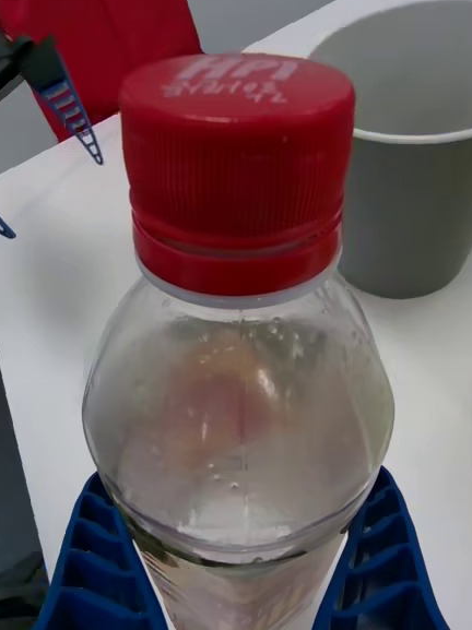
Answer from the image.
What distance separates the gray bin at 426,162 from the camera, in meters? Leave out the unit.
0.314
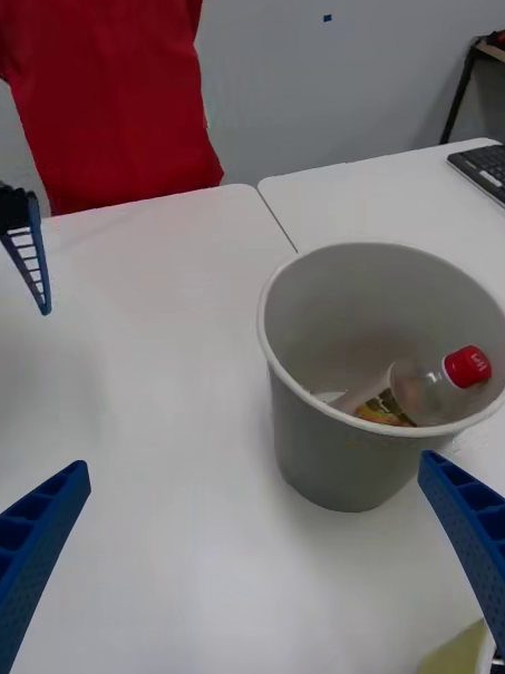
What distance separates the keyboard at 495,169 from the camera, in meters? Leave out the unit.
0.926
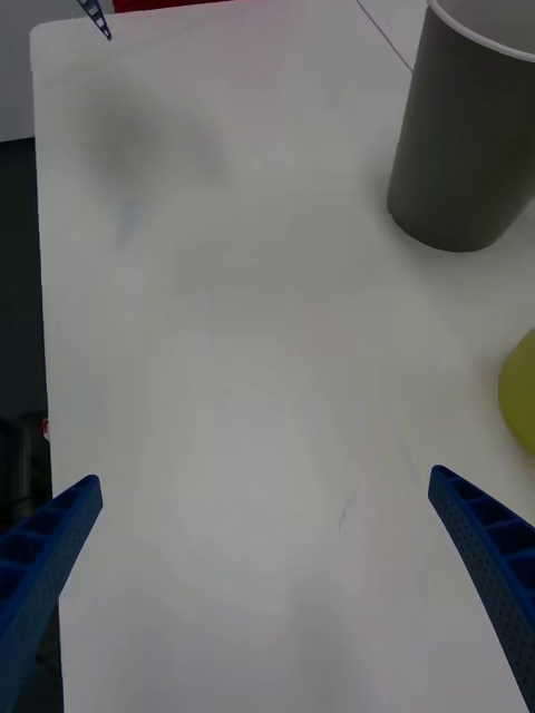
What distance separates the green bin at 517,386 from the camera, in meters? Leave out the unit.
0.400
